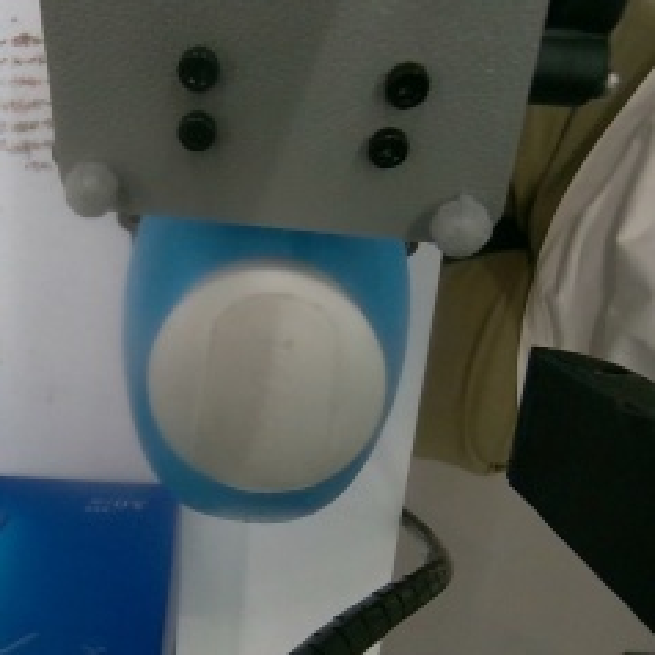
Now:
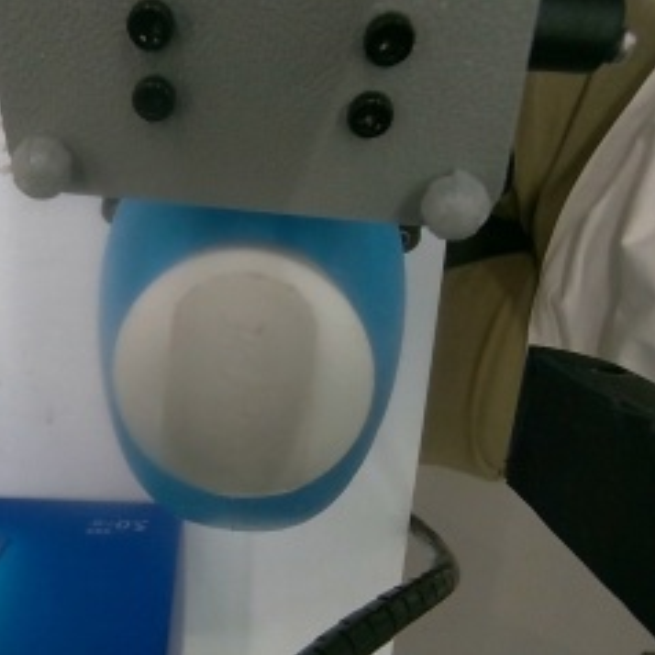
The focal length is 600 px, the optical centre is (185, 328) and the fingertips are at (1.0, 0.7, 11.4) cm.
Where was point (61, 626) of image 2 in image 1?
[60, 599]
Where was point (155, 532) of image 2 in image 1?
[153, 515]
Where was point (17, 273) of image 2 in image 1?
[22, 253]
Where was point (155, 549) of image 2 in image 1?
[153, 532]
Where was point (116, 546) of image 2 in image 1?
[114, 526]
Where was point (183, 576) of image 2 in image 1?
[179, 556]
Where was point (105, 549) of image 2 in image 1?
[102, 529]
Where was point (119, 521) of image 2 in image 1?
[118, 500]
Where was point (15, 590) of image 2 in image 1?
[12, 567]
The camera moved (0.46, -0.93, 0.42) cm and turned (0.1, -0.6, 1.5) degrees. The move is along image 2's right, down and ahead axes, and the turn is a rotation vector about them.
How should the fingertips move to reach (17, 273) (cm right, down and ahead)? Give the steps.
In image 1: (22, 253)
Lens distortion: small
Corrected for the turn = (22, 253) rotated by (-0.1, 0.6, -1.5) degrees = (27, 258)
Parallax in y = 258 - 273 = -15 px
Pixels from centre = 258 - 328 = -70 px
Depth = (focal length · move down - pixels from centre · move ahead) / parallax = (600 · (-0.93) - (-70) · 0.42) / (-15) = (-558 - (-29.4)) / (-15) = -528.6 / (-15) = 35.2 cm
Right of the camera = (x - centre x) · depth / focal length = (17 - 185) · 35.2 / 600 = -9.9 cm
Down from the camera = (y - centre y) · depth / focal length = (273 - 328) · 35.2 / 600 = -3.2 cm
From the fingertips = (right, down, depth) - fingertips = (-9.9, -3.2, 35.2) - (1.0, 0.7, 11.4) = (-10.9, -3.9, 23.8) cm
Between the fingers? no
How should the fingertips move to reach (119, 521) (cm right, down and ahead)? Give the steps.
In image 1: (118, 500)
Lens distortion: small
Corrected for the turn = (118, 500) rotated by (-0.1, 0.6, -1.5) degrees = (129, 503)
Parallax in y = 503 - 521 = -18 px
Pixels from centre = 503 - 328 = 175 px
Depth = (focal length · move down - pixels from centre · move ahead) / parallax = (600 · (-0.93) - 175 · 0.42) / (-18) = (-558 - 73.5) / (-18) = -631.5 / (-18) = 35.1 cm
Right of the camera = (x - centre x) · depth / focal length = (119 - 185) · 35.1 / 600 = -3.9 cm
Down from the camera = (y - centre y) · depth / focal length = (521 - 328) · 35.1 / 600 = 11.3 cm
From the fingertips = (right, down, depth) - fingertips = (-3.9, 11.3, 35.1) - (1.0, 0.7, 11.4) = (-4.9, 10.6, 23.7) cm
Between the fingers? no
